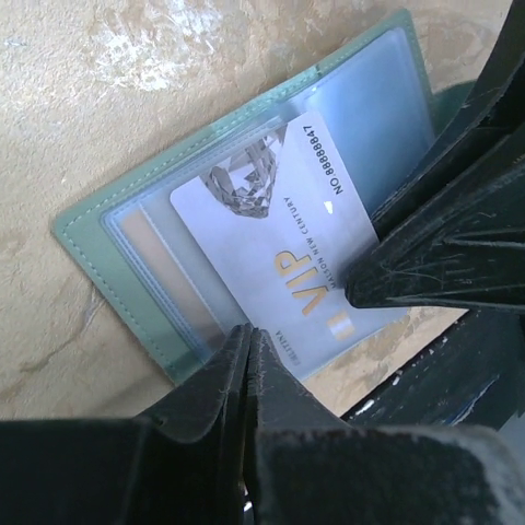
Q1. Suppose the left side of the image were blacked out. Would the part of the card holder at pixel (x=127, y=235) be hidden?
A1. yes

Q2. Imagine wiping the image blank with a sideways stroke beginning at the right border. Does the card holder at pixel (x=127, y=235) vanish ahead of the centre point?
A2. no

